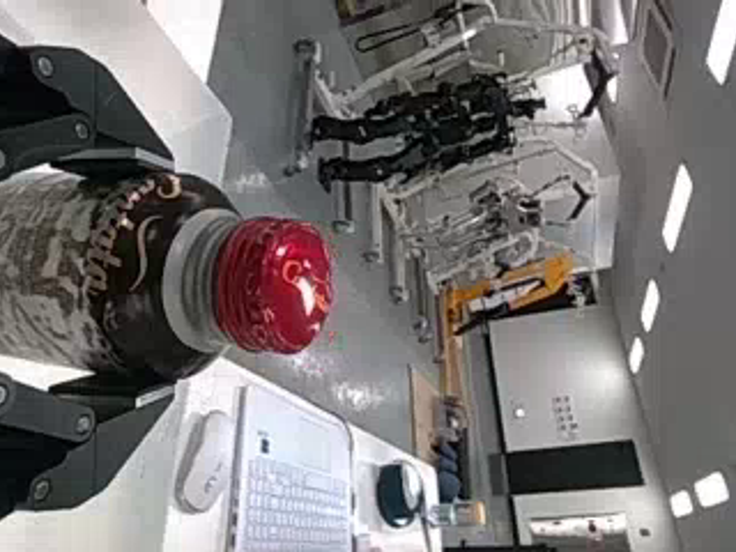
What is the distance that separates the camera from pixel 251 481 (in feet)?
2.15

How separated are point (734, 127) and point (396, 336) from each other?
9.554 ft

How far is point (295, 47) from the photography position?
3.10 meters

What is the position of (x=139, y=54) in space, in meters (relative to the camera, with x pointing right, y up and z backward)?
(-0.162, 0.157, -0.354)

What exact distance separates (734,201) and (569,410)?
4.77 meters

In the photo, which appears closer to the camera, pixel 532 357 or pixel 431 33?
pixel 431 33

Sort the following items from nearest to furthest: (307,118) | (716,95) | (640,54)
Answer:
1. (307,118)
2. (716,95)
3. (640,54)

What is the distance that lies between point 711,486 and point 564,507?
271.3 cm

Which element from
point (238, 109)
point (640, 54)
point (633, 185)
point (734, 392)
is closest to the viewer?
point (238, 109)

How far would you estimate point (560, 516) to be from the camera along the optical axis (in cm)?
752.0

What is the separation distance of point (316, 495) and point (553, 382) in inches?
303.51

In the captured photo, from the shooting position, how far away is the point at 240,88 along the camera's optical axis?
2.37 meters

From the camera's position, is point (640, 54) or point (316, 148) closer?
point (316, 148)

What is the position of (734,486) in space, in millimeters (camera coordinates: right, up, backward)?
(3517, -2024, -4662)

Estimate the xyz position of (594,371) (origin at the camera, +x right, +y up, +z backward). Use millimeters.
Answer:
(3504, -1481, -7622)

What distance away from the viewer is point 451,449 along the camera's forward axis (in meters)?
4.74

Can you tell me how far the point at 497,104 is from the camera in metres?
2.63

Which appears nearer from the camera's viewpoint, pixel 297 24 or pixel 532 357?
pixel 297 24

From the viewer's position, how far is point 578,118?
2.83 meters

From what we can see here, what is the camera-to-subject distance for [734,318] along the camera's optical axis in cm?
403.9

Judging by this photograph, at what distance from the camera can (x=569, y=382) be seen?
7697 mm

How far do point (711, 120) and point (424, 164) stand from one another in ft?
8.30

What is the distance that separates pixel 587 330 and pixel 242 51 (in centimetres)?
693.0
